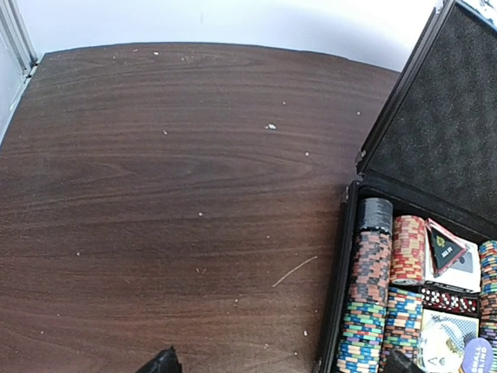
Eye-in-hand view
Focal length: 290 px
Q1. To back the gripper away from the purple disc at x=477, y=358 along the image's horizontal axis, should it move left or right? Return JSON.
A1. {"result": "left"}

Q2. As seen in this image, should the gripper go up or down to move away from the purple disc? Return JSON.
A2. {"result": "up"}

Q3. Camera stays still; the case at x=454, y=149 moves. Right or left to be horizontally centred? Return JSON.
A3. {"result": "left"}

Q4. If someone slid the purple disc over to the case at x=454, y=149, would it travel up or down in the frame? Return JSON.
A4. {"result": "up"}

